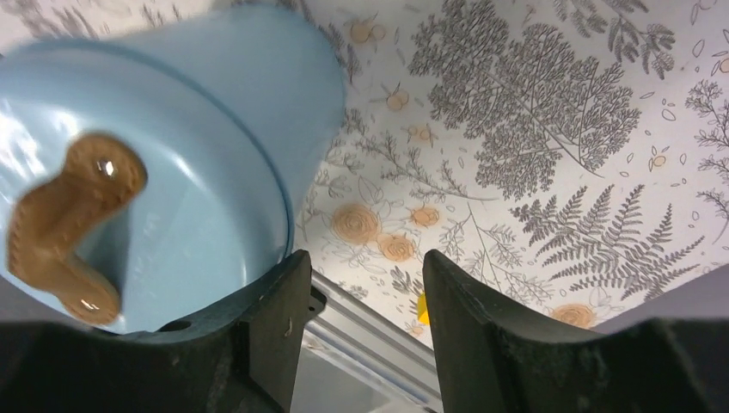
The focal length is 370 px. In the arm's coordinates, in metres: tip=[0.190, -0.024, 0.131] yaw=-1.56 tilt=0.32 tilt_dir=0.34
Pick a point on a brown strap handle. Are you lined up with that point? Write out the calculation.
Brown strap handle: pixel (62, 210)
Where the gripper would land: (387, 136)
Gap right in the picture: about -0.071 m
Gap up in the picture: about 0.047 m, after correcting for the viewing angle (in raw pixels, the point is below the landing spot)
Picture right, in the arm's axes = (cos(yaw), sin(yaw)) = (cos(-1.56), sin(-1.56)) = (0.011, -1.000)
Picture up, in the arm's axes = (-sin(yaw), cos(yaw)) = (1.000, 0.011)
Move = gap right * picture right + gap up * picture up = -0.071 * (0.011, -1.000) + 0.047 * (1.000, 0.011) = (0.046, 0.072) m
Goal = tip + move = (0.190, -0.024) + (0.046, 0.072) = (0.236, 0.048) m
Distance to move = sqrt(0.046^2 + 0.072^2) = 0.085 m
Lined up (within 0.02 m)? 0.085 >= 0.02, so no
